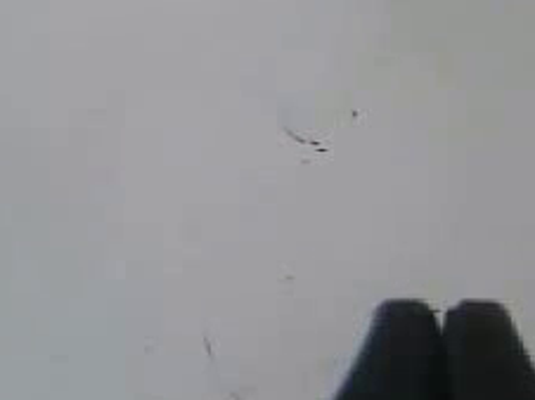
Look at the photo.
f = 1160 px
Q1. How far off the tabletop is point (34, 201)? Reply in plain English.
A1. It's 0.00 metres up.

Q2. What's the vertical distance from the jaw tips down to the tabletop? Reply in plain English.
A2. The drop is 0.13 metres.

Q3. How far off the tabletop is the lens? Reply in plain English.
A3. The camera is at 0.24 metres.

